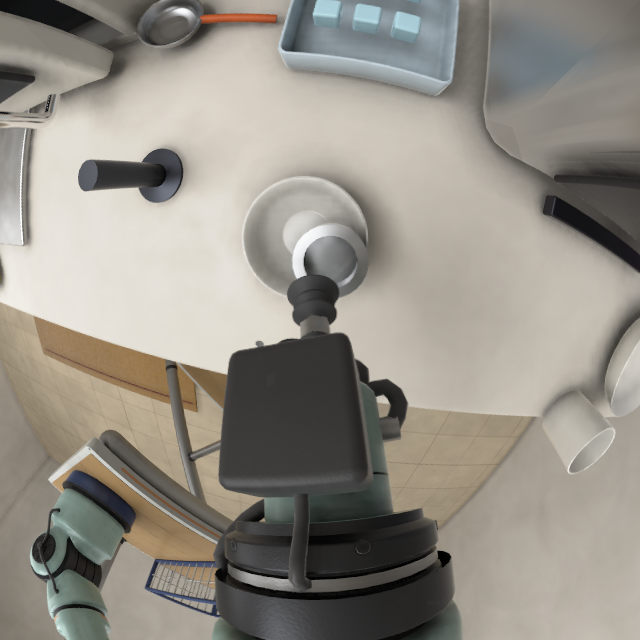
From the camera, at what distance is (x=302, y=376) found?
0.202ft

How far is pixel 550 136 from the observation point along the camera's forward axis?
0.11 metres

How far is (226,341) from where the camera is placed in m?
0.30

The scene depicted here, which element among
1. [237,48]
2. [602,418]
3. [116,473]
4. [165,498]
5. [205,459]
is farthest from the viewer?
[205,459]

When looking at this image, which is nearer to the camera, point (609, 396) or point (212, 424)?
point (609, 396)

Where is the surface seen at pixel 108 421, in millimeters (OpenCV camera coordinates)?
(-1711, 821, 1759)

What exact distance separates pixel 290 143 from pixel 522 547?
7.334 feet

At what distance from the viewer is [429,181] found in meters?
0.22

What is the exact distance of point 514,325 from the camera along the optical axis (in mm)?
267

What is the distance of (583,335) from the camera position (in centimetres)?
26.4

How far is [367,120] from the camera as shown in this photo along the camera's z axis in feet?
0.66

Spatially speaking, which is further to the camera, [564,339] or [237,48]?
[564,339]

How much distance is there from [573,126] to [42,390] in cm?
339.8

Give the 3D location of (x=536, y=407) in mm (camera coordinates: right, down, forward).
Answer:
(311, 126, 314)

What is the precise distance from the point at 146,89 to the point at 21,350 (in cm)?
301.5

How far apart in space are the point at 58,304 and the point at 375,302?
444 mm

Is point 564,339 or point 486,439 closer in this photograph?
point 564,339

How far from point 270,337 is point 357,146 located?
0.665ft

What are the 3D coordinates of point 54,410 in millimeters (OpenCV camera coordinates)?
(-2659, 906, 1866)

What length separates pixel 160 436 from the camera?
1.73 meters

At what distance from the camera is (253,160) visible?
221 mm

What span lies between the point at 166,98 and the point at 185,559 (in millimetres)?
926

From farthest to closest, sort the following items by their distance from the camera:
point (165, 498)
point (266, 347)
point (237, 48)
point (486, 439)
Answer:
point (486, 439) → point (165, 498) → point (237, 48) → point (266, 347)
